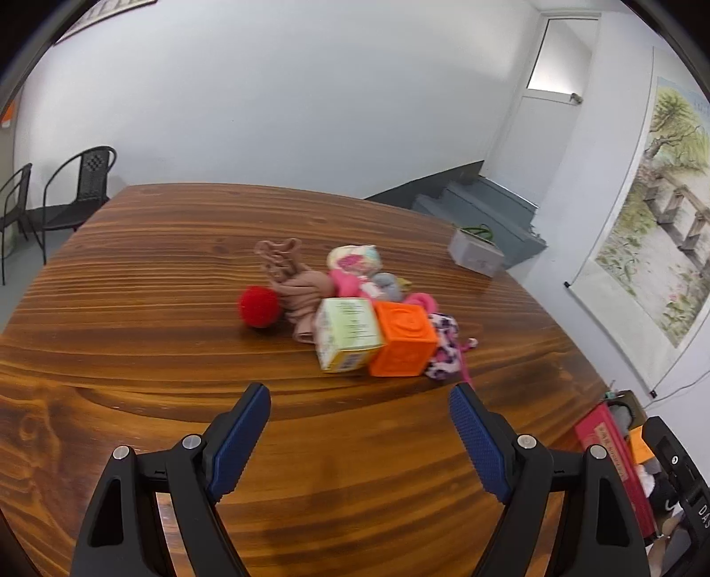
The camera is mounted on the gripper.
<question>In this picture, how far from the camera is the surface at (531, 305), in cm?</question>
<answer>About 52.5 cm.</answer>
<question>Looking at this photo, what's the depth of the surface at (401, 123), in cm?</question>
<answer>About 153.1 cm.</answer>
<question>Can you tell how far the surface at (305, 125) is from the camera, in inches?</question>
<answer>About 55.9 in.</answer>
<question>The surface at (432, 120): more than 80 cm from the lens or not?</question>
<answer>Yes.</answer>
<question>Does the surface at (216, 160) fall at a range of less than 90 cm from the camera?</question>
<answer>No.</answer>
